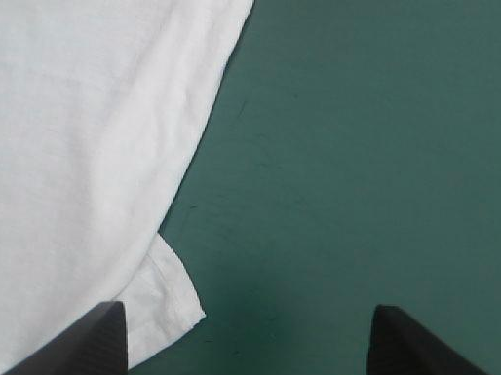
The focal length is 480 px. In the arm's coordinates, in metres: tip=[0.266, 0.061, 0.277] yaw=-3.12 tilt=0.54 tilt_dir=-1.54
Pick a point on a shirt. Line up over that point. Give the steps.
Shirt: at (50, 146)
Where the gripper would land: (245, 314)
Error right in the picture ≈ -0.133 m
Error up in the picture ≈ 0.109 m
Picture right, in the arm's axes = (cos(yaw), sin(yaw)) = (cos(-3.12), sin(-3.12)) = (-1.000, -0.022)
Picture up, in the arm's axes = (-sin(yaw), cos(yaw)) = (0.022, -1.000)
Move = error right × picture right + error up × picture up = -0.133 × (-1.000, -0.022) + 0.109 × (0.022, -1.000) = (0.135, -0.106) m
Target = tip + move = (0.266, 0.061) + (0.135, -0.106) = (0.401, -0.045) m
Distance to move = √(0.135² + (-0.106)²) = 0.172 m
Lined up already (within 0.02 m)? 0.172 ≥ 0.02, so no
